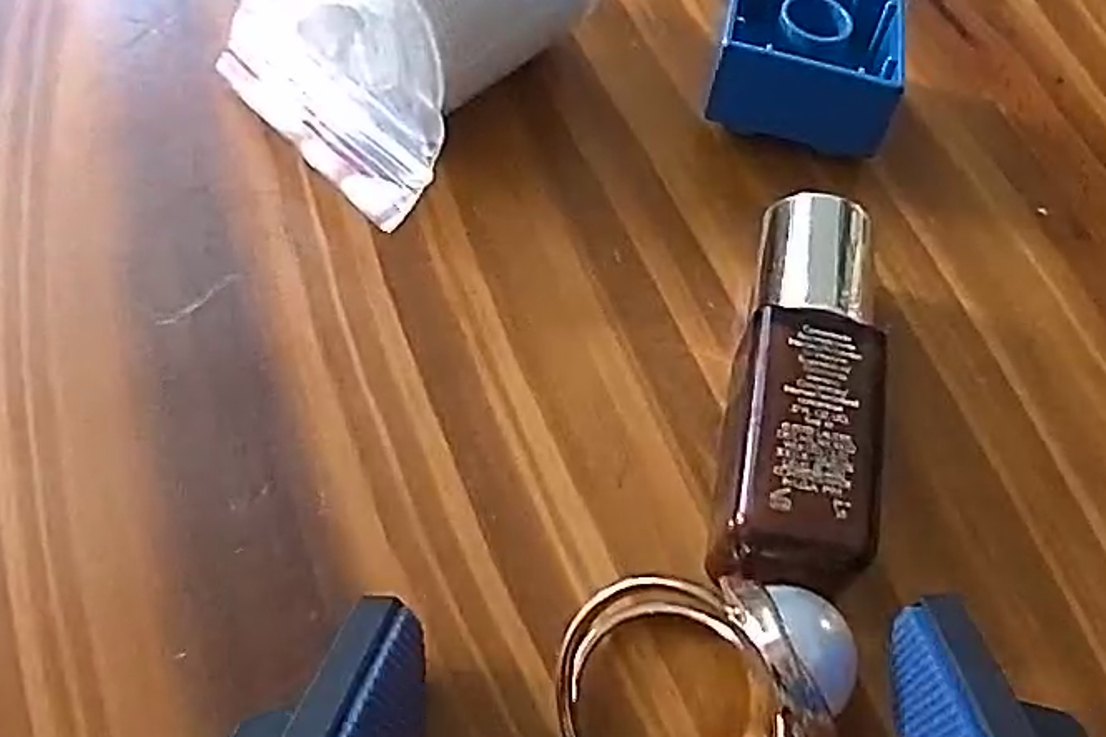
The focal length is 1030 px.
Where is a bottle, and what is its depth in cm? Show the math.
Location: (809, 375)
Edges: (732, 381), (884, 400)
Apparent span = √((884 - 732)² + (400 - 381)²) = 153 px
Physical span ≈ 2.1 cm
Distance from the camera = focal length × physical span / apparent span = 1030 × 2.1 / 153 = 14.1 cm
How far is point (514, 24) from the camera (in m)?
0.158
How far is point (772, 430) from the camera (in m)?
0.131
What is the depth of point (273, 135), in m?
0.170
